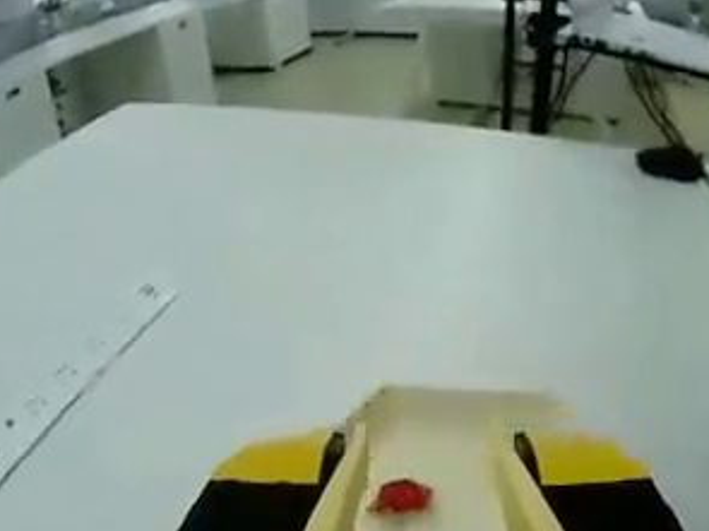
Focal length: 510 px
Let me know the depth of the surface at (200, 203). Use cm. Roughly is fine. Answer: 62cm
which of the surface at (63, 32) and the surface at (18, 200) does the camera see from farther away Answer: the surface at (63, 32)
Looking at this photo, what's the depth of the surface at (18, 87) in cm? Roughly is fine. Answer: 180cm
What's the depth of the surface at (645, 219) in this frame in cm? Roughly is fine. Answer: 50cm
